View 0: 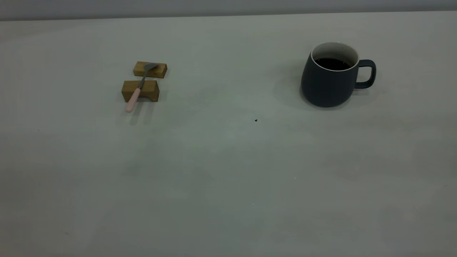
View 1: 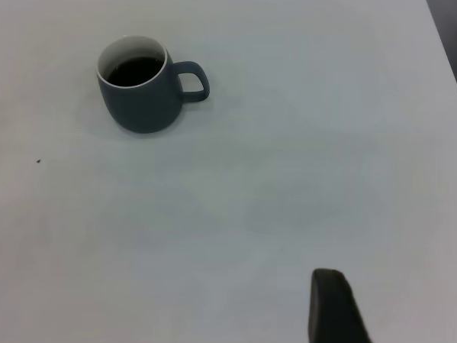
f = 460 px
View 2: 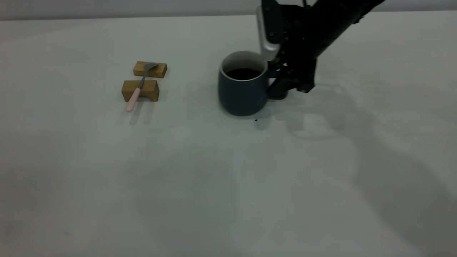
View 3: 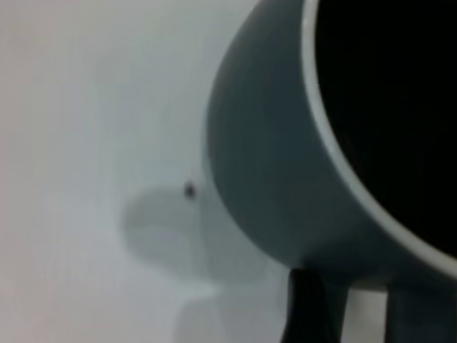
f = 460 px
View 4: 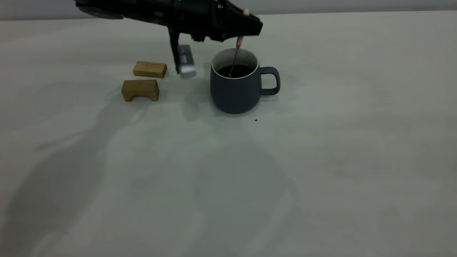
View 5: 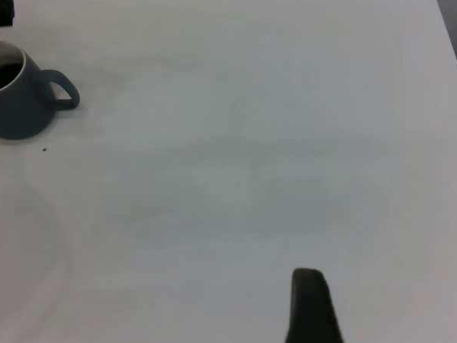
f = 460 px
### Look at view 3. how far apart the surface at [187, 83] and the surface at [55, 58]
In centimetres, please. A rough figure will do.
5 centimeters

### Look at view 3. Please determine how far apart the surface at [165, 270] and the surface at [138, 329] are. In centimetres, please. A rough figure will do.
2 centimeters

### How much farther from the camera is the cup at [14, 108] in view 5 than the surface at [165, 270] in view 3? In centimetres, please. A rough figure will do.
35 centimeters

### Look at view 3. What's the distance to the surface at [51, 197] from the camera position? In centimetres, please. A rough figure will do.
16 centimeters

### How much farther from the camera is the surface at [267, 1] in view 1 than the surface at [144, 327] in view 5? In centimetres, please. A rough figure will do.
22 centimeters

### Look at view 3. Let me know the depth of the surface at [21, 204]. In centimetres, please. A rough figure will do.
16 centimeters

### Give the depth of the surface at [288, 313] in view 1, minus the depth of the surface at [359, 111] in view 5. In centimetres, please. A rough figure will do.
-12 centimeters

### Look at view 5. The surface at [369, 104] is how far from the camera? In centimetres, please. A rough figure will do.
58 centimeters

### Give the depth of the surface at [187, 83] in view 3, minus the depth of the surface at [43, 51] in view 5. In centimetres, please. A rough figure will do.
-45 centimeters

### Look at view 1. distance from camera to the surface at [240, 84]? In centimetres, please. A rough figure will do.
60 centimeters

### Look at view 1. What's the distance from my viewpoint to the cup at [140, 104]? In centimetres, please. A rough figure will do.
52 centimeters

